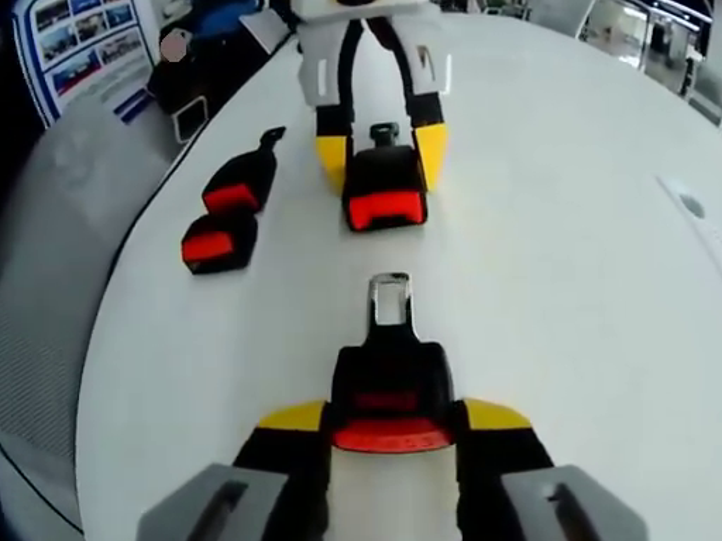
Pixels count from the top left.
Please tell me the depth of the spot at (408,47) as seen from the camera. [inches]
5.8 inches
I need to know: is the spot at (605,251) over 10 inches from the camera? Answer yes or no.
No
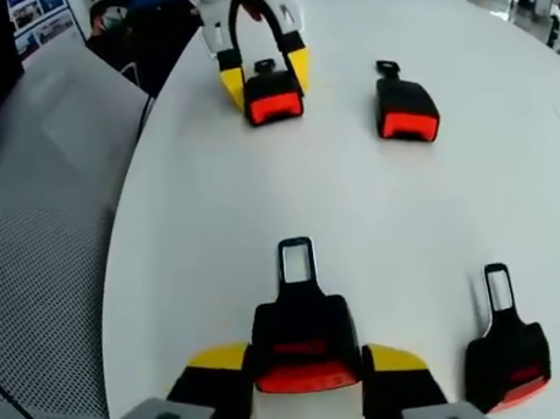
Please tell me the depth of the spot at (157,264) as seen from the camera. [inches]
6.9 inches
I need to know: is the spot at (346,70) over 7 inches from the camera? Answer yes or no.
Yes
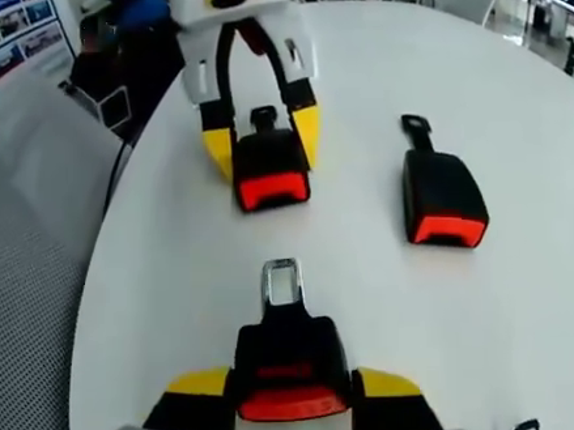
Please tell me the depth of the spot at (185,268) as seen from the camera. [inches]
6.9 inches
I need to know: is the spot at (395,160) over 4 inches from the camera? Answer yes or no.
Yes
